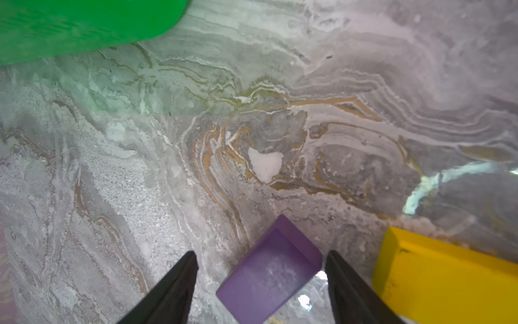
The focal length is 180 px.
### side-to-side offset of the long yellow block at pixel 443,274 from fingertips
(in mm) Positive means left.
-69

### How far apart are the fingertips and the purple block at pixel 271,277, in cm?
0.9

